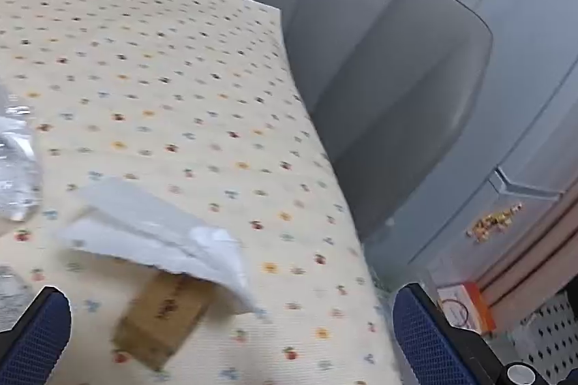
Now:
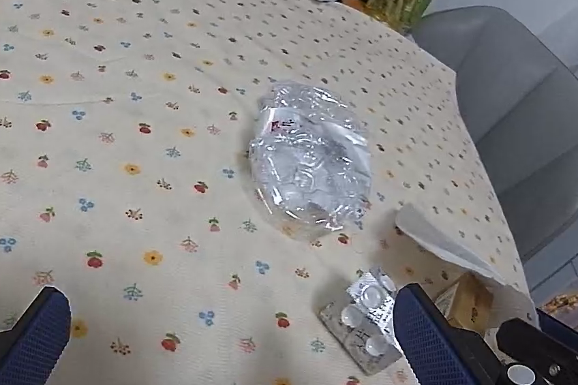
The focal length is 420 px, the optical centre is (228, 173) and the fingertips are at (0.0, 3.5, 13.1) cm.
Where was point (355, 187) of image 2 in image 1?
[20, 177]
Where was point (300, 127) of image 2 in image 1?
out of view
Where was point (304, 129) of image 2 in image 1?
out of view
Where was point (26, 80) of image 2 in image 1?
out of view
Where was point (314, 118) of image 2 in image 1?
out of view
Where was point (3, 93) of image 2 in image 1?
out of view
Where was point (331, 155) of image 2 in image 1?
out of view
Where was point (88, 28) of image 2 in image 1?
out of view
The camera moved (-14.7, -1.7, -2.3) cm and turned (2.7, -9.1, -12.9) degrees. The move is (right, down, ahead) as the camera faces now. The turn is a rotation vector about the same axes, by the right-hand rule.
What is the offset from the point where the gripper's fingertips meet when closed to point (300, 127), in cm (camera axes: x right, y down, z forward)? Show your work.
In image 1: out of view, so can't triangulate
Depth by eye ≈ 23.7 cm
Right of the camera = (x - centre x) · depth / focal length = (300 - 228) · 23.7 / 420 = 4.1 cm
Down from the camera = (y - centre y) · depth / focal length = (127 - 173) · 23.7 / 420 = -2.6 cm
From the fingertips = (right, down, depth) - fingertips = (4.1, -2.6, 23.7) - (0.0, 3.5, 13.1) = (4.1, -6.1, 10.6) cm
Would closing now pinch that exact spot? no
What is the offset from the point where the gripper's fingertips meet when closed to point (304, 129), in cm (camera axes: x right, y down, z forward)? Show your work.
In image 1: out of view, so can't triangulate
Depth by eye ≈ 23.7 cm
Right of the camera = (x - centre x) · depth / focal length = (304 - 228) · 23.7 / 420 = 4.3 cm
Down from the camera = (y - centre y) · depth / focal length = (129 - 173) · 23.7 / 420 = -2.5 cm
From the fingertips = (right, down, depth) - fingertips = (4.3, -2.5, 23.7) - (0.0, 3.5, 13.1) = (4.3, -6.0, 10.6) cm
Would closing now pinch that exact spot? no
